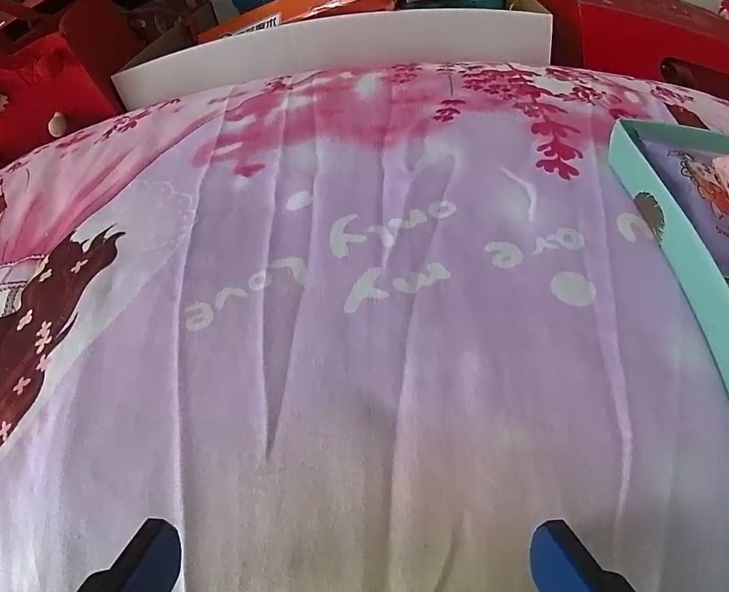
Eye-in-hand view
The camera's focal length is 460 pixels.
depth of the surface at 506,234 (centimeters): 19.6
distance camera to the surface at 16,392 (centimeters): 17.3
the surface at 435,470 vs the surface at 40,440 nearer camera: surface at 435,470
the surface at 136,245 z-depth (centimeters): 22.5
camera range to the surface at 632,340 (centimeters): 15.2
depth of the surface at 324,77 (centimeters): 33.5
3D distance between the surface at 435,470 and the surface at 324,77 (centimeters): 31.1
